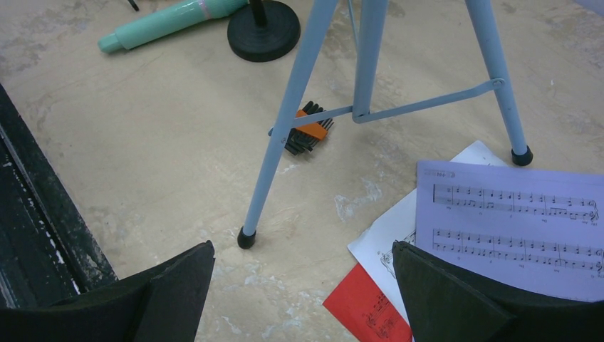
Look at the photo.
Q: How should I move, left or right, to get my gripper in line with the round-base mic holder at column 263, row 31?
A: left
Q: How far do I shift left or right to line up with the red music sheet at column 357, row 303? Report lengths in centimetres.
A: right 5.5
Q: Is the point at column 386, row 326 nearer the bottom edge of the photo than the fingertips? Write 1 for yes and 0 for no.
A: 1
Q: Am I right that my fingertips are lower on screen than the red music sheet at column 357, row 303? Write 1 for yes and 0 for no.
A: 0
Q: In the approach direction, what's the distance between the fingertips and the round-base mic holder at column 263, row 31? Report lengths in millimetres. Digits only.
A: 384
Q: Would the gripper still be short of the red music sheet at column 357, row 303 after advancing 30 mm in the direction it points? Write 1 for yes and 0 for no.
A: 1
